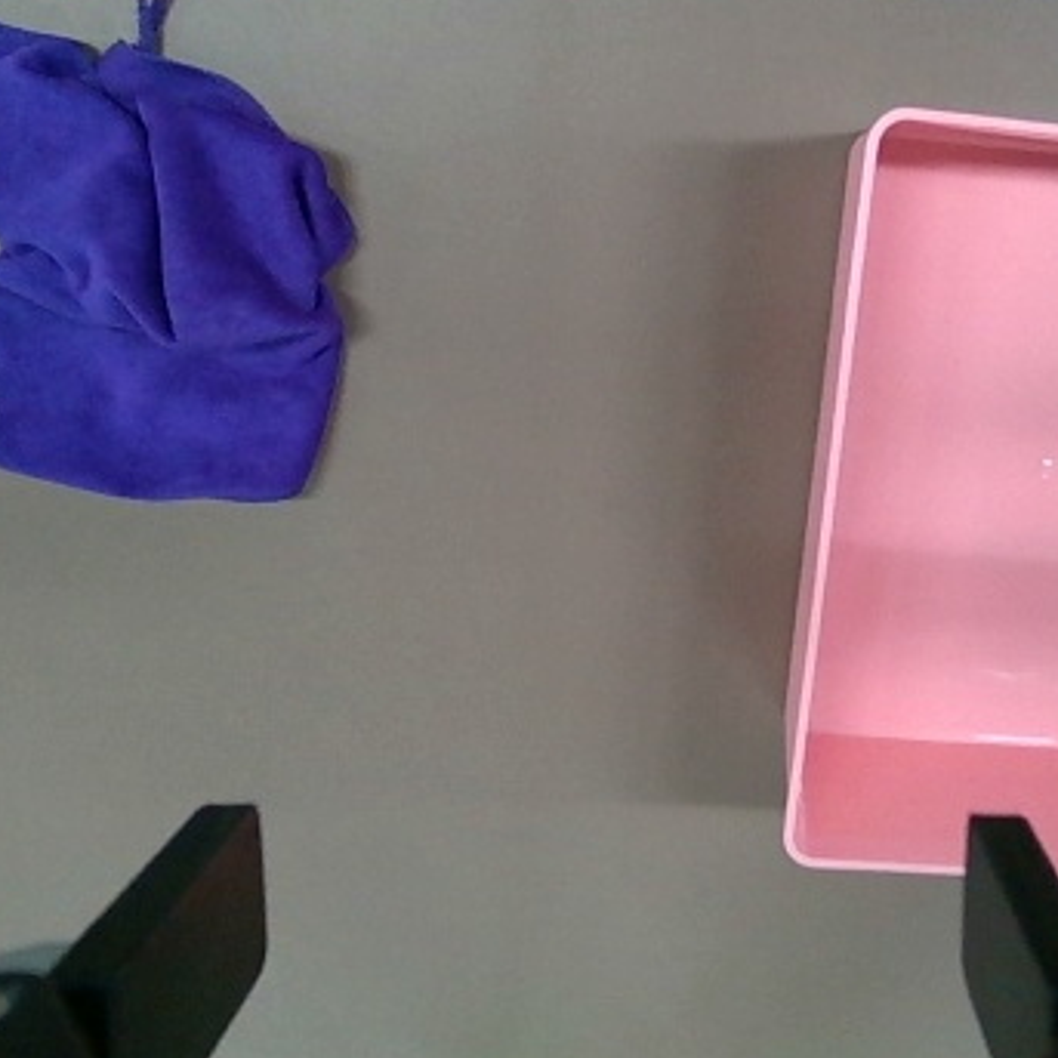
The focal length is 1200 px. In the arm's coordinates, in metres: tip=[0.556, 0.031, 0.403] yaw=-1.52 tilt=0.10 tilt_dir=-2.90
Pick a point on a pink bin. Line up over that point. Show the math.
Pink bin: at (828, 491)
Going straight down, the gripper lands at: (656, 345)
Offset right in the image ≈ 0.071 m
Offset up in the image ≈ -0.048 m
Image right, in the arm's axes = (cos(yaw), sin(yaw)) = (cos(-1.52), sin(-1.52)) = (0.051, -0.999)
Image up, in the arm's axes = (-sin(yaw), cos(yaw)) = (0.999, 0.051)
Move = offset right × image right + offset up × image up = 0.071 × (0.051, -0.999) + (-0.048) × (0.999, 0.051) = (-0.044, -0.073) m
Target = tip + move = (0.556, 0.031) + (-0.044, -0.073) = (0.512, -0.042) m
Distance to move = √((-0.044)² + (-0.073)²) = 0.085 m
Already lined up (within 0.02 m)? 0.085 ≥ 0.02, so no
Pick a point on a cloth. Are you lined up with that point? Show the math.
Cloth: at (152, 266)
Going straight down, the gripper lands at: (656, 345)
Offset right in the image ≈ -0.212 m
Offset up in the image ≈ 0.047 m
Image right, in the arm's axes = (cos(yaw), sin(yaw)) = (cos(-1.52), sin(-1.52)) = (0.051, -0.999)
Image up, in the arm's axes = (-sin(yaw), cos(yaw)) = (0.999, 0.051)
Move = offset right × image right + offset up × image up = -0.212 × (0.051, -0.999) + 0.047 × (0.999, 0.051) = (0.036, 0.214) m
Target = tip + move = (0.556, 0.031) + (0.036, 0.214) = (0.592, 0.245) m
Distance to move = √(0.036² + 0.214²) = 0.217 m
Lined up (within 0.02 m)? 0.217 ≥ 0.02, so no
